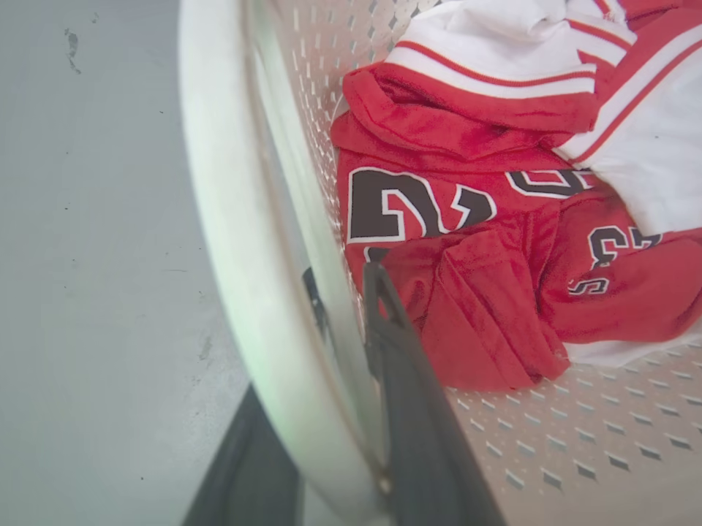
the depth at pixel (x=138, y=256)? Roughly 22.0 cm from the viewpoint.
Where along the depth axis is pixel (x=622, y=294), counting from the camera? It's about 18.7 cm away.
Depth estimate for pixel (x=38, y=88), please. About 21.9 cm from the camera.
